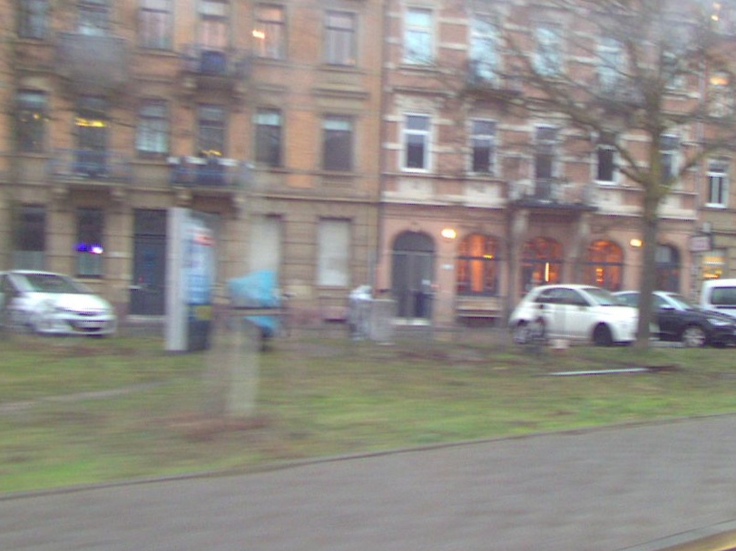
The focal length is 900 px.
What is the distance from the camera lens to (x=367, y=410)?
9.67 metres

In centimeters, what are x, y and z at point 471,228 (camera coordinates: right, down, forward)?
(379, -164, 3321)

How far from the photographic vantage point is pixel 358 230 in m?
32.1

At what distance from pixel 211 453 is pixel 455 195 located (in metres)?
26.4

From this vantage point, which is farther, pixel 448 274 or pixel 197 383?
pixel 448 274

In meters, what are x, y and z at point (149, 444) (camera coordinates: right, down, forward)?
(-1.89, 1.41, 7.70)

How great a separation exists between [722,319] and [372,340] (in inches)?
350

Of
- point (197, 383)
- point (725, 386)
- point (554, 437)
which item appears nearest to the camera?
point (554, 437)

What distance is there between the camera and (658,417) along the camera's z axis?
32.9 feet

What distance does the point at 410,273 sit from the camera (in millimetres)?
32818

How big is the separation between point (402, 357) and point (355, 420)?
6.46 m

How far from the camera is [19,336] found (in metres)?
15.1

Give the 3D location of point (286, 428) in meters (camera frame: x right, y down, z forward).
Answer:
(-0.76, 1.35, 8.24)

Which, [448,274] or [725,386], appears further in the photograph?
[448,274]

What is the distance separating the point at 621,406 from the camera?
34.9 feet

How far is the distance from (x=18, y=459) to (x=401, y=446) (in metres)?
3.12

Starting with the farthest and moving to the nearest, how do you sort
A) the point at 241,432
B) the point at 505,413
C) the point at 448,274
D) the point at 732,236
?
1. the point at 732,236
2. the point at 448,274
3. the point at 505,413
4. the point at 241,432

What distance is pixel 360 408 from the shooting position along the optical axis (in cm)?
978

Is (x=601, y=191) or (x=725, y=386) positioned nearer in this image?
(x=725, y=386)

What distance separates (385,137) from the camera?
32.3 meters

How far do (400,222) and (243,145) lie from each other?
243 inches

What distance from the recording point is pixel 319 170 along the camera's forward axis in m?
31.7

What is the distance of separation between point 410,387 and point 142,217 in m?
20.3
